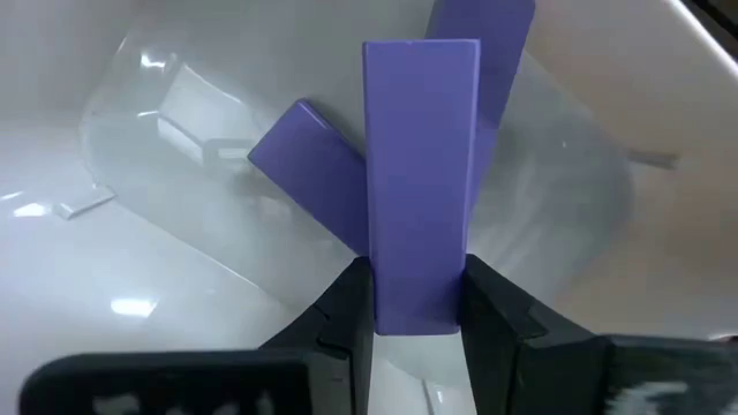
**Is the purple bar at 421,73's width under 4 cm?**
yes

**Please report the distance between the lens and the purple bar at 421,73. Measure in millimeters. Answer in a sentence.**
The depth of the purple bar at 421,73 is 77 mm.

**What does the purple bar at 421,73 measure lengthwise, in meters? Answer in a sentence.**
The actual length of the purple bar at 421,73 is close to 0.070 m.

